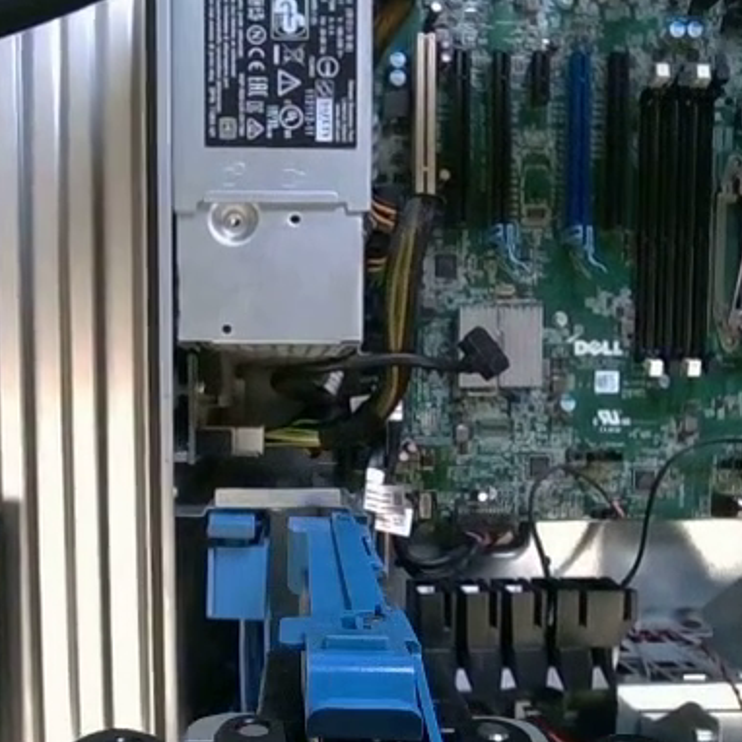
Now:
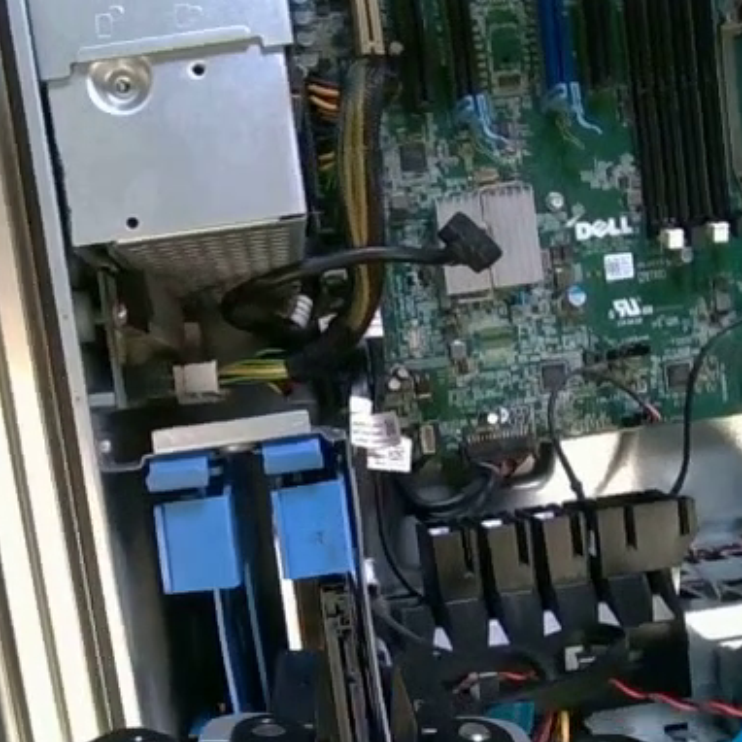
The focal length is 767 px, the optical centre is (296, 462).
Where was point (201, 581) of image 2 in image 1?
[234, 612]
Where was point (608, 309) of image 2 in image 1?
[593, 417]
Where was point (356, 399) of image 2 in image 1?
[372, 470]
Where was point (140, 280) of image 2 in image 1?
[217, 359]
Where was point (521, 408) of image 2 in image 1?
[508, 490]
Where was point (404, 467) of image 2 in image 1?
[404, 531]
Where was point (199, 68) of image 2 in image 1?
[295, 218]
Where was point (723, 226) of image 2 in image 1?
[696, 363]
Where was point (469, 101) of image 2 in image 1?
[499, 229]
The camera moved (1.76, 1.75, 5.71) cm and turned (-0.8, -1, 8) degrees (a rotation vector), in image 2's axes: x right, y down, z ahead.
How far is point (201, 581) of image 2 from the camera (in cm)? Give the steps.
Same point in image 1: (234, 612)
Lens distortion: small
With the camera's turn undone = (234, 612) rotated by (0.8, 1, -8) degrees = (268, 607)
Disparity in x = 268 - 201 = 67 px
Pixels from centre = 268 - 296 = -28 px
Depth = (focal length * move right - pixels from centre * move ahead) / disparity = (767 * 1.76 - (-28) * 5.71) / 67 = (1349.92 - (-159.88)) / 67 = 1509.8 / 67 = 22.5 cm
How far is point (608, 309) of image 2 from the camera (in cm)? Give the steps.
Same point in image 1: (593, 417)
Lens distortion: small
With the camera's turn undone = (593, 417) rotated by (0.8, 1, -8) degrees = (599, 364)
Disparity in y = 364 - 309 = 55 px
Pixels from centre = 364 - 462 = -98 px
Depth = (focal length * move down - pixels from centre * move ahead) / disparity = (767 * 1.75 - (-98) * 5.71) / 55 = (1342.25 - (-559.58)) / 55 = 1901.83 / 55 = 34.6 cm
